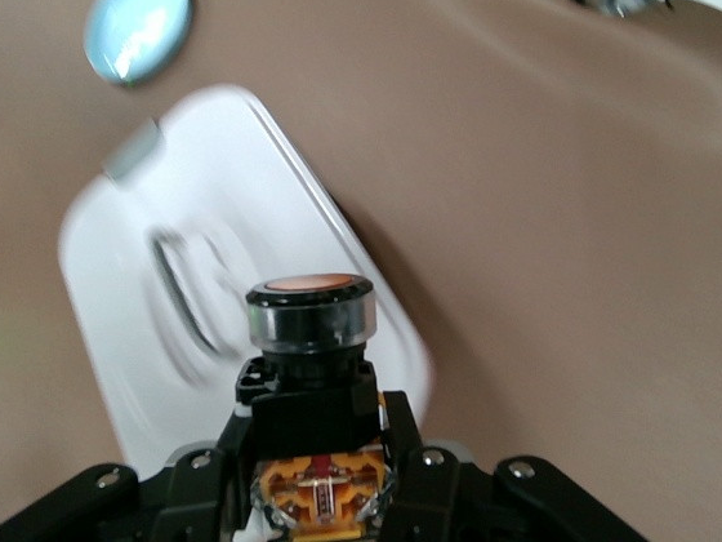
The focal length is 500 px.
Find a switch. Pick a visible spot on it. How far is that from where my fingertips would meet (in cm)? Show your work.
Where the fingertips would meet: pixel (324, 416), depth ≈ 16.4 cm
Switch: pixel (308, 342), depth ≈ 12.2 cm
Ahead = object depth - fingertip depth = 12.2 - 16.4 = -4.2 cm
Right of the fingertips ≈ -0.1 cm
Down from the fingertips ≈ -3.3 cm
Total distance = √(ahead² + right² + down²) = √((-4.2)² + (-0.1)² + (-3.3)²) = 5.3 cm
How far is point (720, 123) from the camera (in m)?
0.41
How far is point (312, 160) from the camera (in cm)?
55.9
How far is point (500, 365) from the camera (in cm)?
43.5
